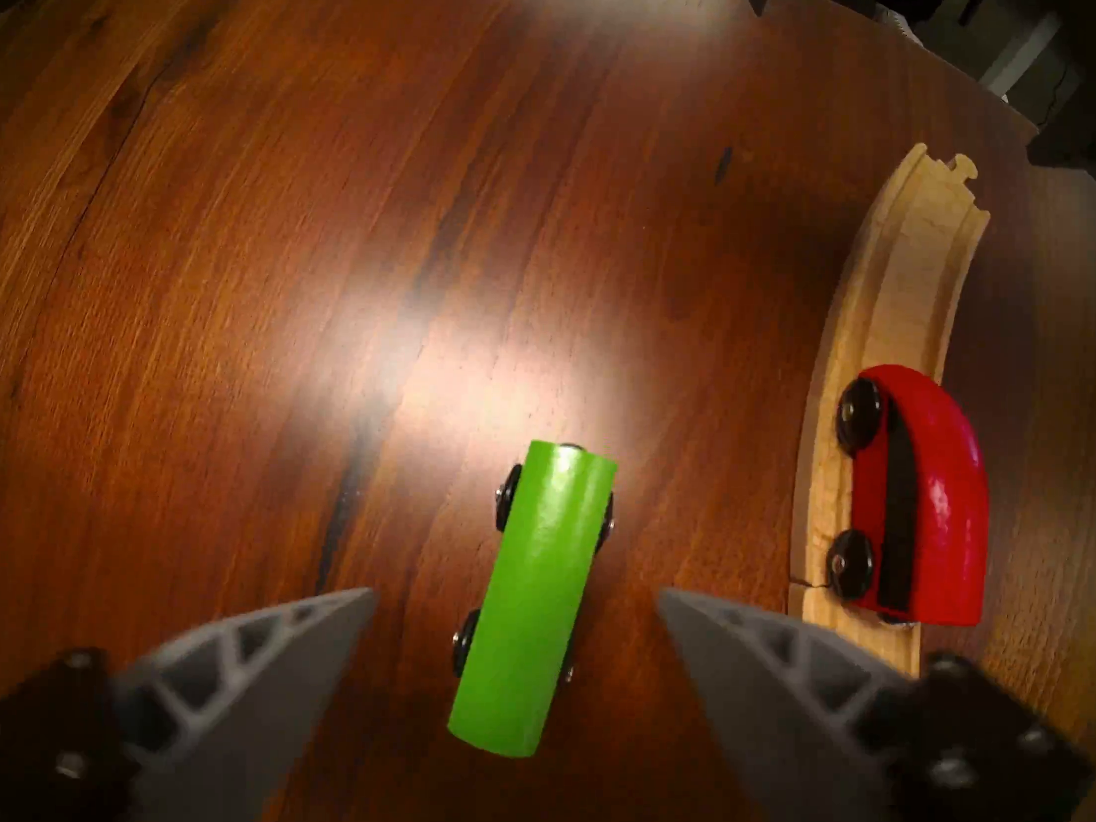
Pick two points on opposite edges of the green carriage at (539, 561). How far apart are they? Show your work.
True size ≈ 7.0 cm
Edge pixels: (484, 750), (574, 445)
Apparent size = √((574 − 484)² + (750 − 445)²) = 318 px
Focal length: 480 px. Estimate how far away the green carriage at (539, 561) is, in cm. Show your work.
Depth = focal length × true size / apparent size = 480 × 7.0 / 318 = 10.6 cm
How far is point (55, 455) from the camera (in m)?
0.155
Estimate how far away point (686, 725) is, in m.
0.136
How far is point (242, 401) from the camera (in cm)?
15.3
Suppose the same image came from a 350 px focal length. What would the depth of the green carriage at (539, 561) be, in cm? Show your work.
Depth = focal length × true size / apparent size = 350 × 7.0 / 318 = 7.7 cm
